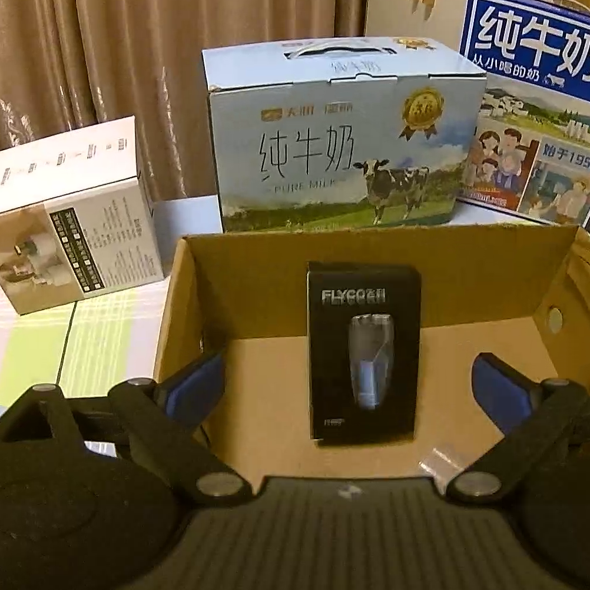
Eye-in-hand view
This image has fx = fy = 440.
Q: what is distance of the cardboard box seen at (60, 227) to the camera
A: 33.6 cm from the camera.
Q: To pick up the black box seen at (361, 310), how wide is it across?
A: Looks like 8.0 cm.
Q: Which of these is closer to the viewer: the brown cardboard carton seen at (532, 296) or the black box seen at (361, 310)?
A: The black box.
